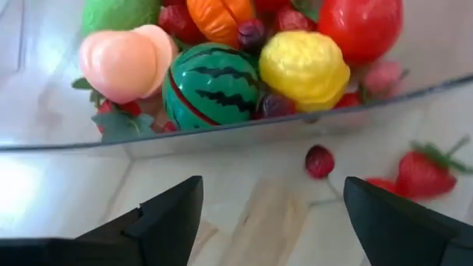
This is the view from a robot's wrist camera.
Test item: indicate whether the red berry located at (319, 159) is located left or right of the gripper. right
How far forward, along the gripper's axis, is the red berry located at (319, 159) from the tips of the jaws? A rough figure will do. 6 centimetres
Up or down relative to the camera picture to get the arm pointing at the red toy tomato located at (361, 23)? up
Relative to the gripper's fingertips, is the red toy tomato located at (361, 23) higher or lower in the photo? higher
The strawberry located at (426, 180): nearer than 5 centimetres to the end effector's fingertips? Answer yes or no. no
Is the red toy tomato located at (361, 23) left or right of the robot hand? right
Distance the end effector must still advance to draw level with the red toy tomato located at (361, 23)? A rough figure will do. 7 centimetres
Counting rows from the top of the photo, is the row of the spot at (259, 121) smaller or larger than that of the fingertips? smaller
